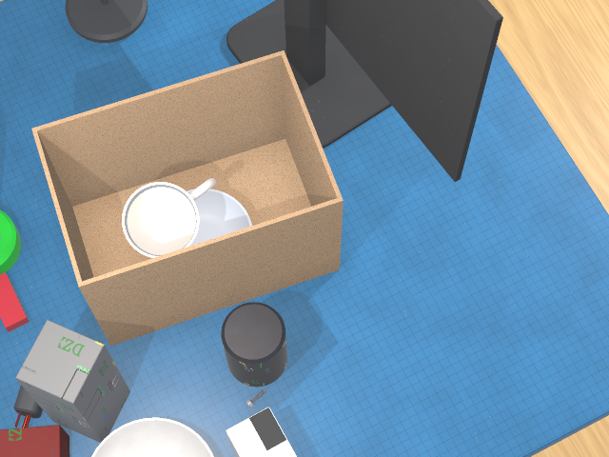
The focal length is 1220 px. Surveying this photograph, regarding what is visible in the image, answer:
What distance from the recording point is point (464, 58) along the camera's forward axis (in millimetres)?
1214

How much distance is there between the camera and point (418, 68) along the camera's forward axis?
1335 millimetres

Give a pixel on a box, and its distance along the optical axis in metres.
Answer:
(74, 381), 1.286 metres

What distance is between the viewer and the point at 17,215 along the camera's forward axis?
157.5cm

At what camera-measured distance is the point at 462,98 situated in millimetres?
1275

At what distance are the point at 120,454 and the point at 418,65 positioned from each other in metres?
0.572

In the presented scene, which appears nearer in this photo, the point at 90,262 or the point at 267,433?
the point at 267,433

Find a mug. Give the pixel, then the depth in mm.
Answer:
(162, 217), 1517 mm

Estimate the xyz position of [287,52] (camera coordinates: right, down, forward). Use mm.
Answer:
(-22, -234, 1632)

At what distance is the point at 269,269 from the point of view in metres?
1.458

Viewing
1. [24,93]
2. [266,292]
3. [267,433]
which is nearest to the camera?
[267,433]

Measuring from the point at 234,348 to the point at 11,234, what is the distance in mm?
341

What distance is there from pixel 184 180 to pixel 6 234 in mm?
235

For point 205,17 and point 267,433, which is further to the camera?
point 205,17

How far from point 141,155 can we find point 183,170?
0.091m

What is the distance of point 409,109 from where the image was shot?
4.697 ft

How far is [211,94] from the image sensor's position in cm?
143.7

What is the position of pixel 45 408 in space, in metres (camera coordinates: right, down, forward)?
(-0.297, 0.207, 1.404)

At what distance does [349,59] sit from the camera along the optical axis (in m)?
1.646
